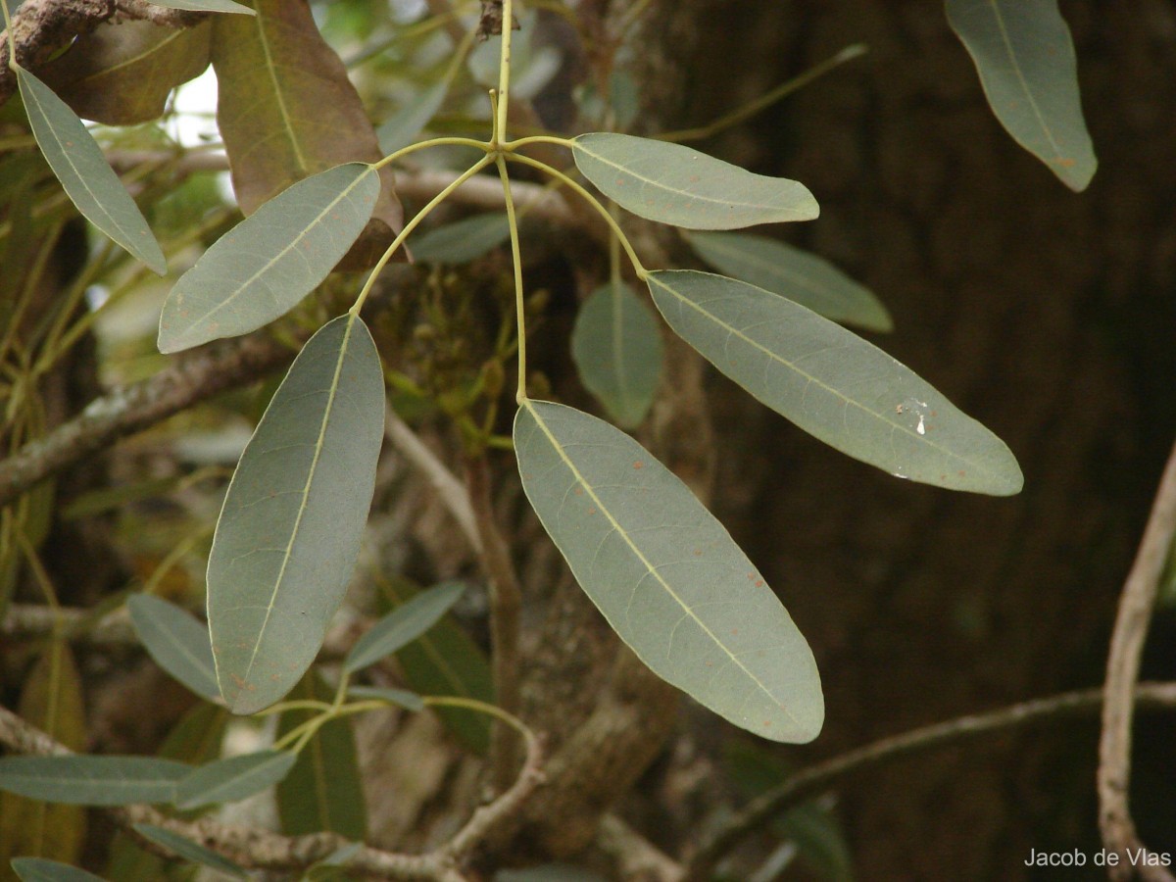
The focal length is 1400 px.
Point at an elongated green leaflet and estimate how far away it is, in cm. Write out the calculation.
Position in the image: (296, 517)
Endpoints: (236, 711), (353, 317)
Apparent span = sqrt((353 - 236)^2 + (711 - 317)^2) = 411 px
Physical span: about 9.2 cm
Depth = focal length * physical span / apparent span = 1400 * 9.2 / 411 = 31.3 cm
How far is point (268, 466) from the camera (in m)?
0.316
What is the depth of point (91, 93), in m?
0.370
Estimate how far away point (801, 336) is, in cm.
33.4
